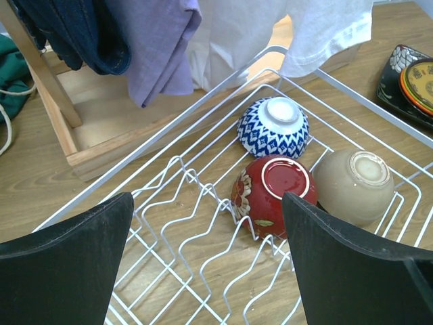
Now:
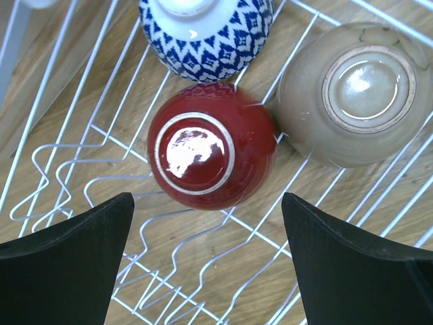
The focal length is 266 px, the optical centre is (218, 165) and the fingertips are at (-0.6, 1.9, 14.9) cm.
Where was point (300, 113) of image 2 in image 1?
[331, 183]
